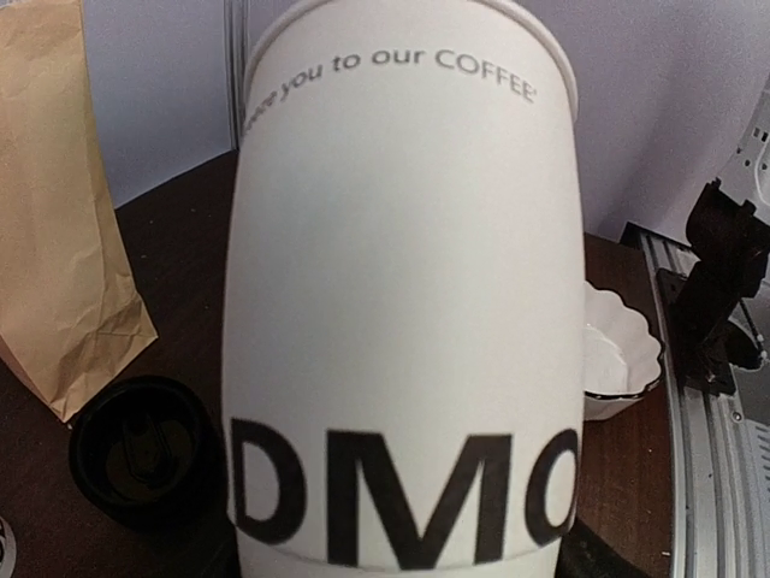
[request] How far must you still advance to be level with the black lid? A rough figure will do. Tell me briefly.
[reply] 76 millimeters or so.
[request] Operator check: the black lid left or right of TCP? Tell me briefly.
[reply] Left!
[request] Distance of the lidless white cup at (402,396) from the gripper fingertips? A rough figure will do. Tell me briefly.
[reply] Distance is 63 millimeters.
